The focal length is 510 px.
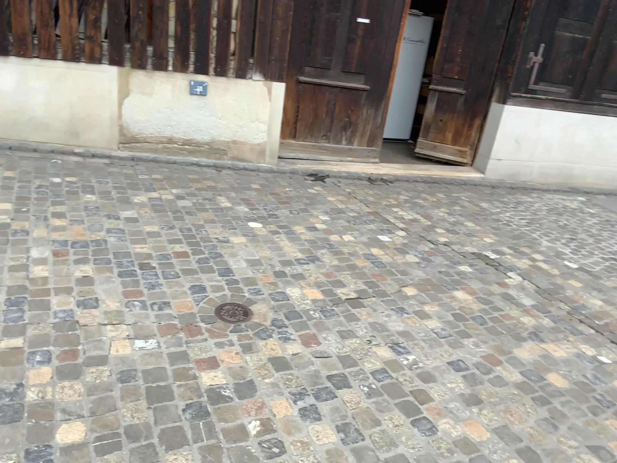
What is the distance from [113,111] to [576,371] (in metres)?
3.92

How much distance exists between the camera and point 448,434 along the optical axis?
1.96 m

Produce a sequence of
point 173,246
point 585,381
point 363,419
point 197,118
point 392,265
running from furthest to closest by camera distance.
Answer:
point 197,118
point 392,265
point 173,246
point 585,381
point 363,419

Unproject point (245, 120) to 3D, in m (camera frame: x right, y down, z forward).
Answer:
(-0.54, -1.04, 4.80)

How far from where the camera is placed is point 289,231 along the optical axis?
3607mm

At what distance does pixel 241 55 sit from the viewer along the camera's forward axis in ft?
14.9

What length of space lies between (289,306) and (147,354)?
2.61 ft

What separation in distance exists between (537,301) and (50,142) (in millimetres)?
3952

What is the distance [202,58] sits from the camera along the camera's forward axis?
4457 mm

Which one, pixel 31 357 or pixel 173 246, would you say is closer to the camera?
pixel 31 357

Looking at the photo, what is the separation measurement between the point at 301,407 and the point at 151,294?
1.02m

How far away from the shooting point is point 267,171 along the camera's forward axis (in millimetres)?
4816

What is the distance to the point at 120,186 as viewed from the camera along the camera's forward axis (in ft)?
12.6

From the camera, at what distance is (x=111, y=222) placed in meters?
3.26

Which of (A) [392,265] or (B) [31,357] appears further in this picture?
(A) [392,265]

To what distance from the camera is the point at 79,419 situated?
1.77 meters

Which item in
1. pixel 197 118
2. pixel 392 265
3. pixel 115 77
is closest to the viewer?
pixel 392 265

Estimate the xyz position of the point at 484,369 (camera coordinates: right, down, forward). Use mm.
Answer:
(839, 635, 2371)

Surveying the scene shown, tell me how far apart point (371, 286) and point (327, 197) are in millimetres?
1580

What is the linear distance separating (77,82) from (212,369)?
3159 millimetres

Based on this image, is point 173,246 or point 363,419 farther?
point 173,246

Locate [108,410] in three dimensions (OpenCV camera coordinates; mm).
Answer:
(-697, 636, 1827)

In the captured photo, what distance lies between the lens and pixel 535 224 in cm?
470
